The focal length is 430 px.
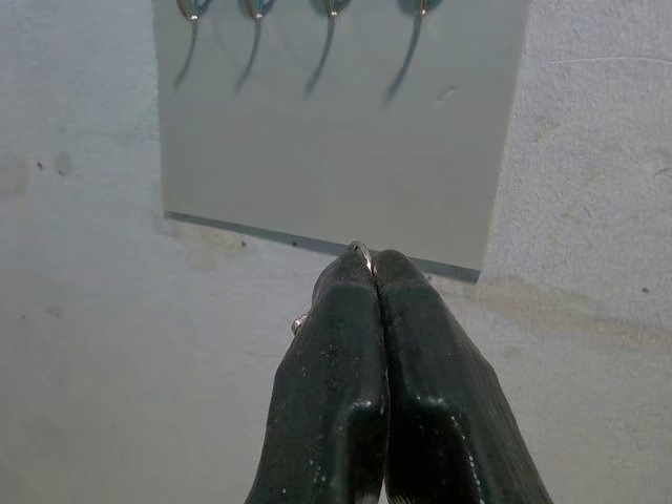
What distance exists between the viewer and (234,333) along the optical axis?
1.382 ft

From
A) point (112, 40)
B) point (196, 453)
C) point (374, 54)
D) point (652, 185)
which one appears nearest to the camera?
point (652, 185)

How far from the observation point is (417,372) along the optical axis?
61 millimetres

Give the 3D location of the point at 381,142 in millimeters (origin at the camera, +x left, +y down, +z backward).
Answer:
(-34, -75, -310)

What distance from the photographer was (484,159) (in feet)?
0.94

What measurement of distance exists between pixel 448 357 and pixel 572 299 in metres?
0.27

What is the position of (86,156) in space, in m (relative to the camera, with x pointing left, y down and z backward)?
(0.262, -0.092, -0.441)

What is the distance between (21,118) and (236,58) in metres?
0.30

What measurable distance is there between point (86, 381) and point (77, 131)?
0.32 metres

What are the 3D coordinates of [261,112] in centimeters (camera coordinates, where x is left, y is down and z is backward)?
(6.0, -10.8, -34.3)

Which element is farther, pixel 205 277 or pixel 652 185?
pixel 205 277

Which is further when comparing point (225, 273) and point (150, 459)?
point (150, 459)

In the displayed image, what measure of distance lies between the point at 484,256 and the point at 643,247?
0.313ft

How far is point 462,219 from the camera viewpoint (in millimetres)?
302

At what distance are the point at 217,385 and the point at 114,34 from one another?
359 millimetres

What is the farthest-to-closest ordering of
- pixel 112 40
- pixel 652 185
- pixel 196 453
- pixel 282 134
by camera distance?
pixel 196 453 > pixel 112 40 > pixel 282 134 > pixel 652 185

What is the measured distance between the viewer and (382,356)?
65mm

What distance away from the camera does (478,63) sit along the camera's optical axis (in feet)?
0.90

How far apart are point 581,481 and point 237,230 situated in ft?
1.13

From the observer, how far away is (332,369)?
2.38 inches

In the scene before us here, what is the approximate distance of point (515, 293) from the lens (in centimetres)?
30.3

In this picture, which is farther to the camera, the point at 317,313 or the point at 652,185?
the point at 652,185

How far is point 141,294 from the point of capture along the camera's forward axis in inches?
18.13
